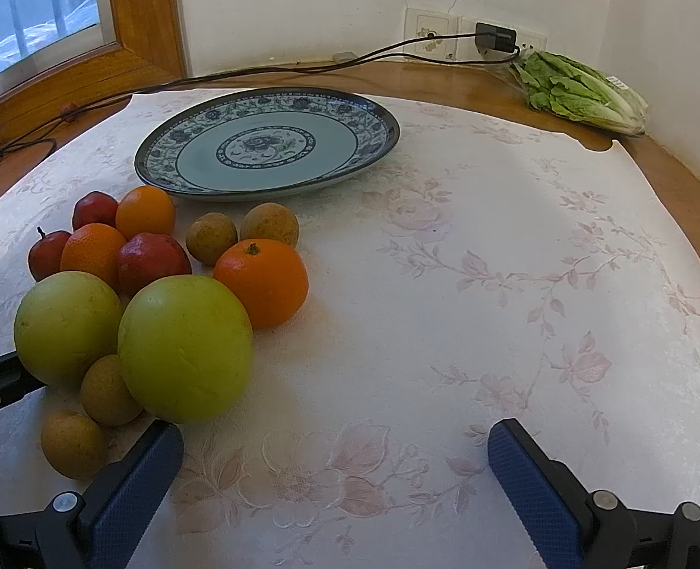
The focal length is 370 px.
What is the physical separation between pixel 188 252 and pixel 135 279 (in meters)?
0.033

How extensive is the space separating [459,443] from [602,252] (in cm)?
15.3

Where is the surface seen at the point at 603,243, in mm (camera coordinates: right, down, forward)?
(156, -29, 187)

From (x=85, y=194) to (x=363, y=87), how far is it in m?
0.316

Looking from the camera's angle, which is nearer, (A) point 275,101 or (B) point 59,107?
(A) point 275,101

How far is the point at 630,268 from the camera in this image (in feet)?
0.566

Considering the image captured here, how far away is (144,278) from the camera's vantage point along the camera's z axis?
12.6 centimetres

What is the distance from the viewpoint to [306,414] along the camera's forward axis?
0.378ft

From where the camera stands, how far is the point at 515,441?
8.8 cm

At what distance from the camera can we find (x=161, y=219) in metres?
0.156

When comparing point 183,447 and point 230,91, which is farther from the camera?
point 230,91

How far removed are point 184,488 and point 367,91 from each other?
1.321ft

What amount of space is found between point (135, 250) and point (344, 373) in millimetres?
96

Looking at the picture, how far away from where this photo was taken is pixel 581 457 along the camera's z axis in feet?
0.337

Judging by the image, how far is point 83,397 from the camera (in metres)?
0.095

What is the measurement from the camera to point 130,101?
373mm

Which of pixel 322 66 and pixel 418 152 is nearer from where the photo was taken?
pixel 418 152

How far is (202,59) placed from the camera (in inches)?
17.47

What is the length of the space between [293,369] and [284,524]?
55mm

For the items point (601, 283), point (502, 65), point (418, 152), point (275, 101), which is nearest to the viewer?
point (601, 283)

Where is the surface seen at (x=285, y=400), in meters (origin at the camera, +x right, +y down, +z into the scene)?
(-0.022, 0.039, 0.119)

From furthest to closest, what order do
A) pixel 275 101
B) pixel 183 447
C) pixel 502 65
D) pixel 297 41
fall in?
pixel 297 41
pixel 502 65
pixel 275 101
pixel 183 447

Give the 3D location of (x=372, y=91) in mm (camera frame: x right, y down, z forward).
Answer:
(27, -220, 376)
